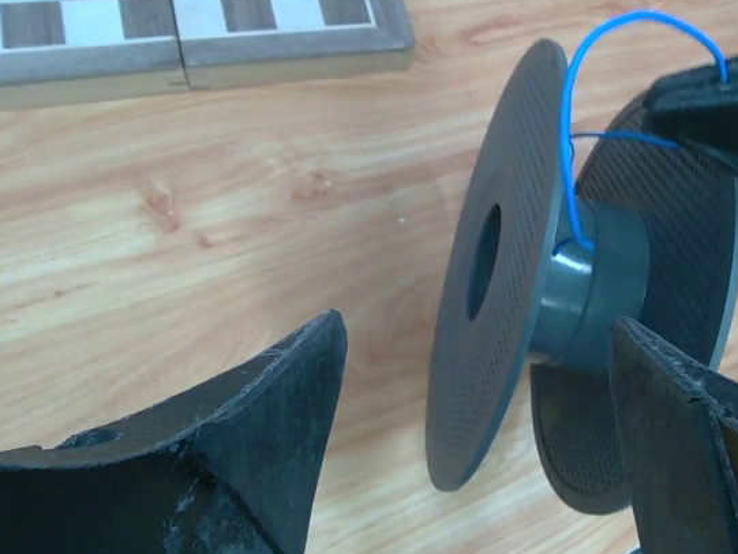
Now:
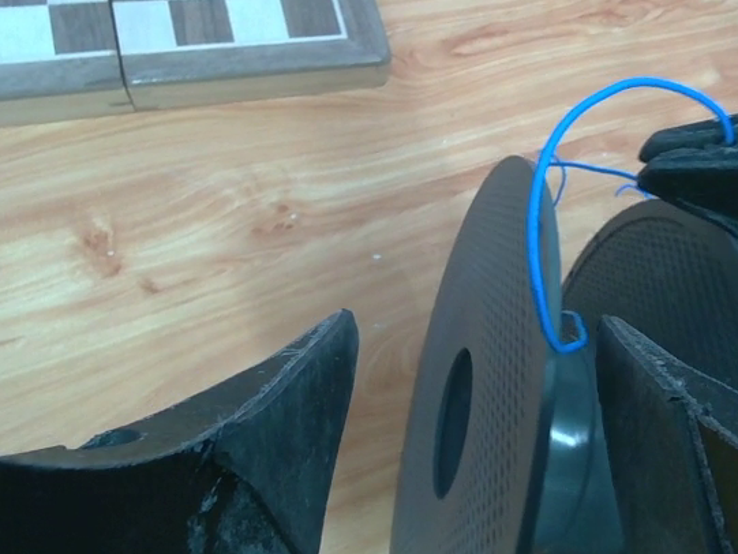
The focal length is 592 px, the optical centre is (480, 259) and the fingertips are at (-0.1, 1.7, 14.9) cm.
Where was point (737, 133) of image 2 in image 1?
[730, 72]
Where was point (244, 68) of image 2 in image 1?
[286, 52]
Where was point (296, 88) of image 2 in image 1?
[331, 71]
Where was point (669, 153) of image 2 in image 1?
[670, 94]
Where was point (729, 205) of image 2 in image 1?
[725, 140]
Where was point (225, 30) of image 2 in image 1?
[269, 19]
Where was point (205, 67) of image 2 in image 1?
[252, 51]
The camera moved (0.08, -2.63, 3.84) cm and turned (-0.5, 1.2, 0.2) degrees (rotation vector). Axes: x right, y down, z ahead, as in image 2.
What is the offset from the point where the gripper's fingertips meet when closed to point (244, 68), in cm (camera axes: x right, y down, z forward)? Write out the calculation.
Same point in image 1: (286, 52)
Lens distortion: small
Corrected for the turn = (286, 52) rotated by (0.5, -1.2, -0.2) degrees = (271, 45)
Shift in x = 271 − 244 = 27 px
Pixels from centre = 271 − 480 = -209 px
Depth = (focal length × move right − pixels from centre × move ahead) ÷ shift = (592 × 0.08 − (-209) × 3.84) ÷ 27 = (47.36 − (-802.56)) ÷ 27 = 849.92 ÷ 27 = 31.5 cm
Right of the camera = (x − centre x) × depth ÷ focal length = (244 − 480) × 31.5 ÷ 592 = -12.6 cm
Down from the camera = (y − centre y) × depth ÷ focal length = (68 − 259) × 31.5 ÷ 592 = -10.2 cm
Offset = (right, down, depth) − fingertips = (-12.6, -10.2, 31.5) − (-0.1, 1.7, 14.9) = (-12.5, -11.9, 16.6) cm
If I closed now, would that point be between the fingertips? no
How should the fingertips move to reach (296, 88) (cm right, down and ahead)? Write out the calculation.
Same point in image 1: (331, 71)
Lens distortion: small
Corrected for the turn = (331, 71) rotated by (0.5, -1.2, -0.2) degrees = (317, 65)
Shift in y = 65 − 88 = -23 px
Pixels from centre = 65 − 259 = -194 px
Depth = (focal length × move down − pixels from centre × move ahead) ÷ shift = (592 × (-2.63) − (-194) × 3.84) ÷ (-23) = (-1556.96 − (-744.96)) ÷ (-23) = -812 ÷ (-23) = 35.3 cm
Right of the camera = (x − centre x) × depth ÷ focal length = (296 − 480) × 35.3 ÷ 592 = -11.0 cm
Down from the camera = (y − centre y) × depth ÷ focal length = (88 − 259) × 35.3 ÷ 592 = -10.2 cm
Offset = (right, down, depth) − fingertips = (-11.0, -10.2, 35.3) − (-0.1, 1.7, 14.9) = (-10.9, -11.9, 20.4) cm
If I closed now, would that point be between the fingertips? no
